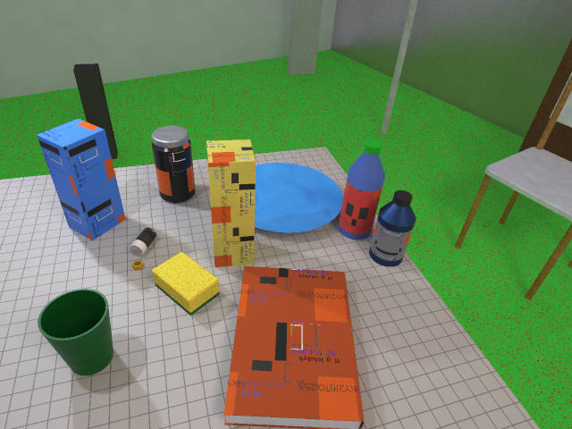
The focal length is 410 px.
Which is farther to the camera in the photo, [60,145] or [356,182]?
[356,182]

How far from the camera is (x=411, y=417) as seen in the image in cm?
52.0

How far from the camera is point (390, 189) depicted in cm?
241.7

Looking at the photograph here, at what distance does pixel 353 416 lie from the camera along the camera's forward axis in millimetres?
491

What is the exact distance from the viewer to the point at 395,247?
70.2 cm

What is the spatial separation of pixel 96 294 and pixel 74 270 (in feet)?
0.609

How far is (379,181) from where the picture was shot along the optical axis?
707 mm

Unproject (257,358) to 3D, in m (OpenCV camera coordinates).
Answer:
(-0.038, 0.192, 0.543)

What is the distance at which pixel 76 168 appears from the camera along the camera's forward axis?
65.2 centimetres

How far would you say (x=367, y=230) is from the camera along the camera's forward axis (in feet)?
2.545

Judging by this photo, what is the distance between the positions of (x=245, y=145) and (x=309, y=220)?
0.245m

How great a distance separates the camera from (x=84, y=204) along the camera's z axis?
2.269ft

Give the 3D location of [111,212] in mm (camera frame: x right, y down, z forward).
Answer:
(-321, -4, 750)

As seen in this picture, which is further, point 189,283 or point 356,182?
point 356,182

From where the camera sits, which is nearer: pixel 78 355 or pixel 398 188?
pixel 78 355

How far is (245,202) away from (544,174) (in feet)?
5.334

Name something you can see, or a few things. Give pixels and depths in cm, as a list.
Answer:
- box [232,200]: 62.3 cm
- bottle [362,193]: 71.8 cm
- jar [173,164]: 77.8 cm
- battery [142,241]: 70.9 cm

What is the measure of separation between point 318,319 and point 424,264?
57.60 inches
